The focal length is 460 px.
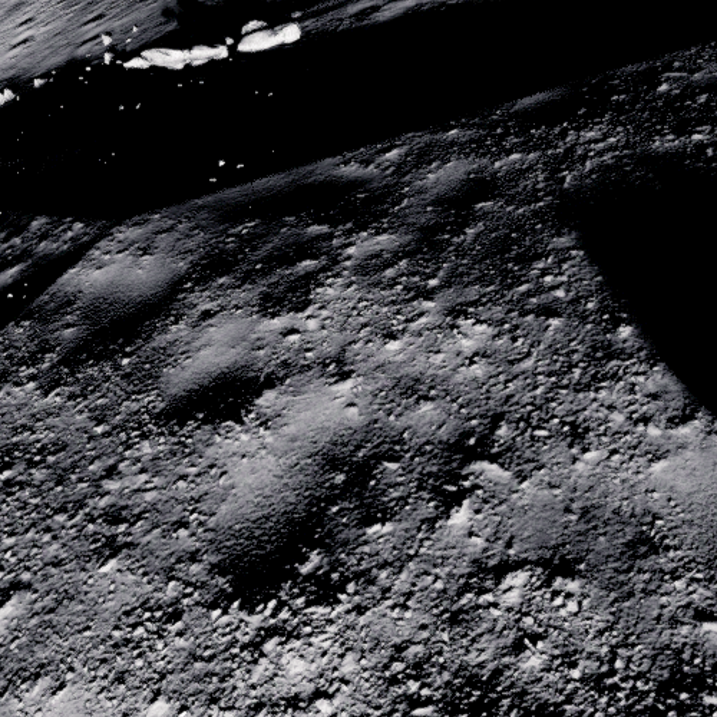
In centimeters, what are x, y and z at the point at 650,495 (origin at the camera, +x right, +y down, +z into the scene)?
(125, 59, 191)

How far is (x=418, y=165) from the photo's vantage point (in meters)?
3.92

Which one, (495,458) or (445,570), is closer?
(445,570)

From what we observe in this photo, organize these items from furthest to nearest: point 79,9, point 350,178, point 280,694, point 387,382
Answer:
point 79,9 → point 350,178 → point 387,382 → point 280,694

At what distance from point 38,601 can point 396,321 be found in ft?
7.88

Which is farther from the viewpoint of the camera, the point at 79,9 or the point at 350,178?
the point at 79,9

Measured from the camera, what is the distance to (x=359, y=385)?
259 centimetres

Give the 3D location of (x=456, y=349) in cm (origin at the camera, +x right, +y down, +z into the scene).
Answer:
(56, -5, 258)

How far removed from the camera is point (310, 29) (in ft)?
30.3

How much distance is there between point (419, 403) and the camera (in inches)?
95.8

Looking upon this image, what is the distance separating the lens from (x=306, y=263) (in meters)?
3.33

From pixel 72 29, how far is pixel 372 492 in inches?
1068

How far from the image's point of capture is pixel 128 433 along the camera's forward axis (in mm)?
2777

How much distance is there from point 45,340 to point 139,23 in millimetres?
18951

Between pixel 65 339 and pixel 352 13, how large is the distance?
29.4 ft

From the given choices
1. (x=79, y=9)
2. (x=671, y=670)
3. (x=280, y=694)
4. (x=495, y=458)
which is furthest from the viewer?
(x=79, y=9)

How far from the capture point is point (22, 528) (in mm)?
2555

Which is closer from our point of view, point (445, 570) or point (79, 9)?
point (445, 570)

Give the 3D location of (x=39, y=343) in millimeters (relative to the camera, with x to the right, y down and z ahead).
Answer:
(-2393, -104, 3487)

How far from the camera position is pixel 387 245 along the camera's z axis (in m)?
3.28

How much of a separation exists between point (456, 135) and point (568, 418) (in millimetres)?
2965

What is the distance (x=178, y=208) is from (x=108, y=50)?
1702 centimetres

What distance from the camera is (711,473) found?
1.91 m
